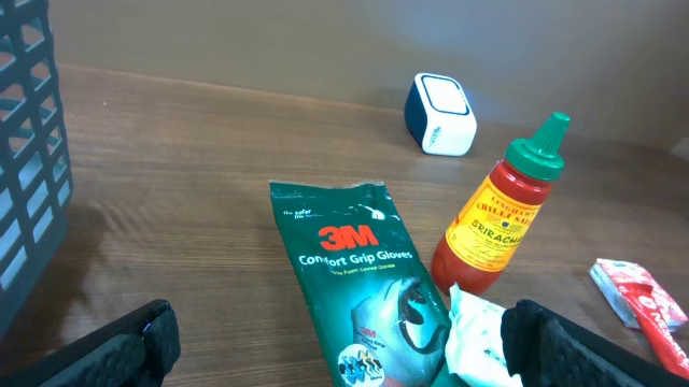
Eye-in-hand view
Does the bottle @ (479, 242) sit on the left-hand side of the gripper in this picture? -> No.
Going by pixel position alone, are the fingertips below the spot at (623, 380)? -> No.
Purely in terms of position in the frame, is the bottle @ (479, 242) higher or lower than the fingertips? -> Higher.
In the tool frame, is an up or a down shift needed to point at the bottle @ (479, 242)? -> Down.
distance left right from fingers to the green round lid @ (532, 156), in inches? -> Right 5.4 in.
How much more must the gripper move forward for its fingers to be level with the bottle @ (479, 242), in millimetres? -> Approximately 177 mm.
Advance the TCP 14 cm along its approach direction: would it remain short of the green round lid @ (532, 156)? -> Yes.
